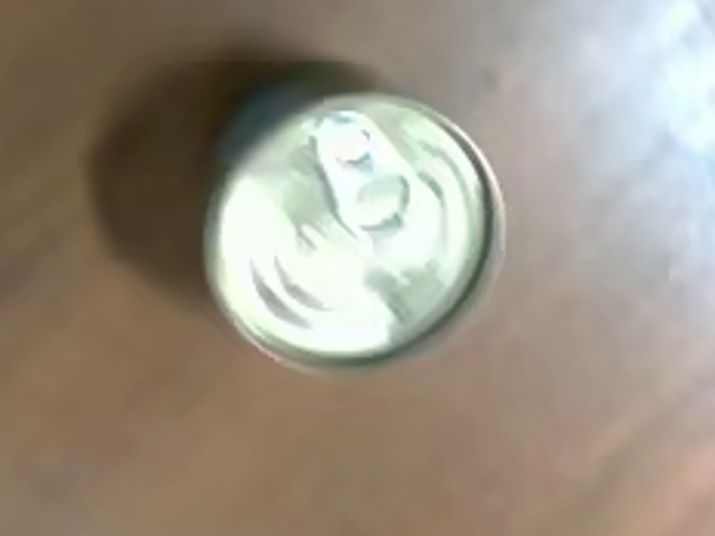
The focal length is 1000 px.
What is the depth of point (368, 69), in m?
0.27
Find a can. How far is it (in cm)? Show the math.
Location: (352, 220)
Edges: (210, 201), (494, 258)
Size in the image = √((494 − 210)² + (258 − 201)²) = 290 px
Physical size ≈ 7.7 cm
Depth = focal length × physical size ÷ size in the image = 1000 × 7.7 ÷ 290 = 26.6 cm
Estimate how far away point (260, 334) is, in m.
0.26
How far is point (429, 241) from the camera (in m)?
0.26
